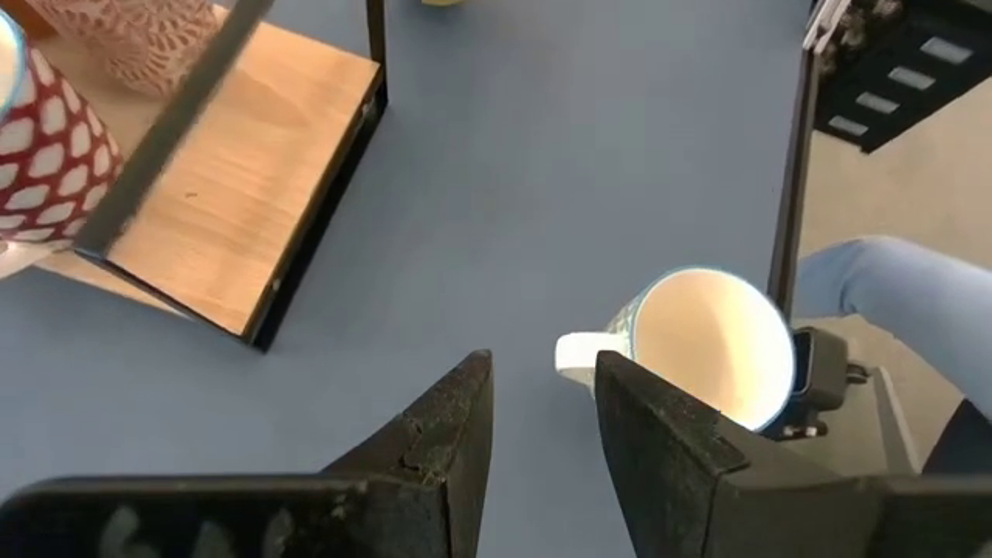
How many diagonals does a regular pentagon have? A regular pentagon has five diagonals.
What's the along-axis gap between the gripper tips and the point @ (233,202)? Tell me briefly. 19.5 cm along the approach axis.
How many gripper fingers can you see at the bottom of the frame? Two fingers
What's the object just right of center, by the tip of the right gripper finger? It's a mug with a pale inside and a blue rim, lying with its opening facing the camera.
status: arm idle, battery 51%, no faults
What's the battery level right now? The battery is at 51%.
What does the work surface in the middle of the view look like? It's a flat, plain blue-grey surface.
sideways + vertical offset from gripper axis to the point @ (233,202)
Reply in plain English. Needs 16.7 cm to the left and 0.1 cm up to point at the point @ (233,202).
